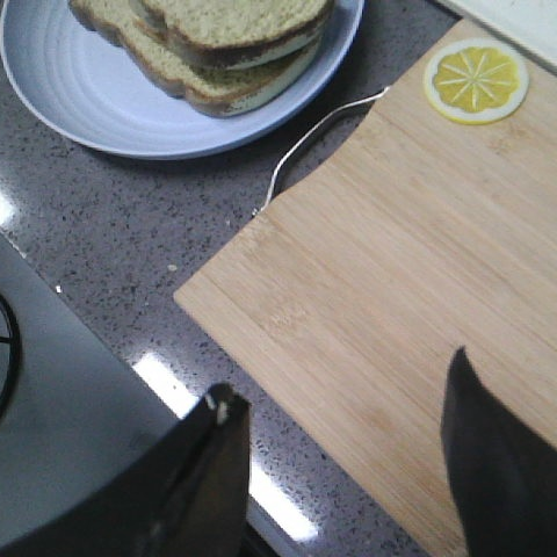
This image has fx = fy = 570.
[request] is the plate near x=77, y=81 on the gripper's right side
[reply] no
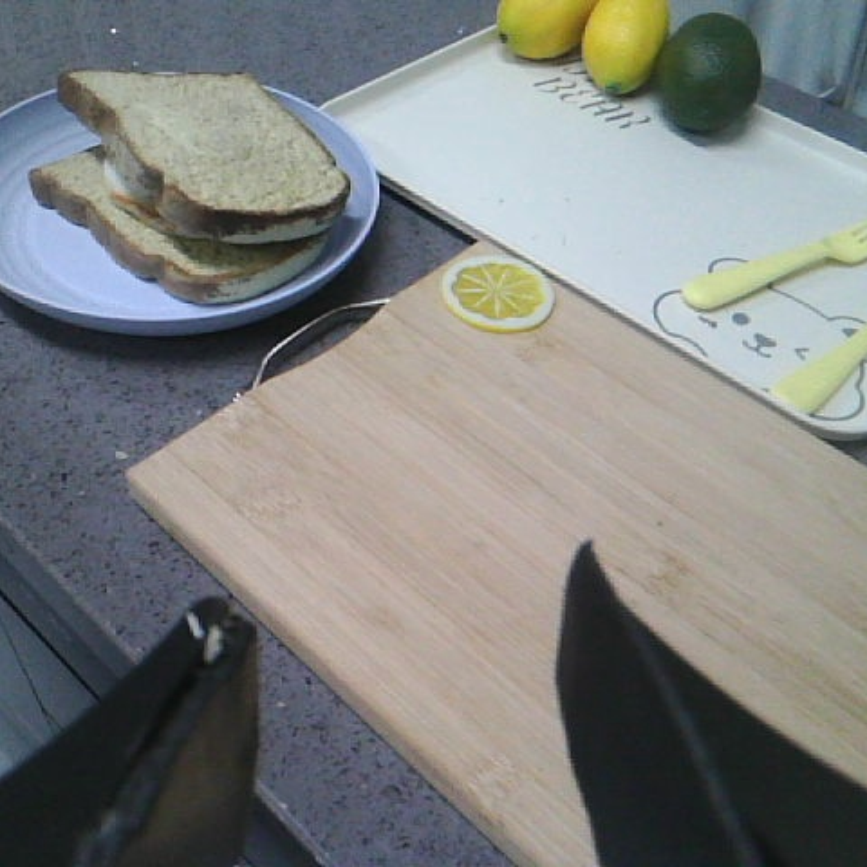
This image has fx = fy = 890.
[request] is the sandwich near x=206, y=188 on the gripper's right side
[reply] no
